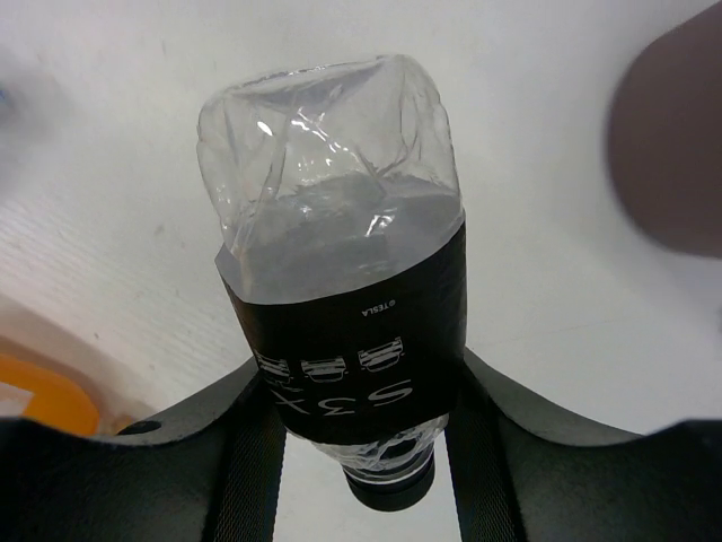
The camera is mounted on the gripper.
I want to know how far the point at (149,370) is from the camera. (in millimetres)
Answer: 258 millimetres.
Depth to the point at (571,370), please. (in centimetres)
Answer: 31.7 centimetres.
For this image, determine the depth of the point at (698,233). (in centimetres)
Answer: 25.4 centimetres.
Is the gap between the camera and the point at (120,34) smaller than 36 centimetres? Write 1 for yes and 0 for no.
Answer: 1
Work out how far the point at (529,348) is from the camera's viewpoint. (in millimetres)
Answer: 308 millimetres.
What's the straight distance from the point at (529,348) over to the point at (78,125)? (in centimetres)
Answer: 30.9 centimetres.
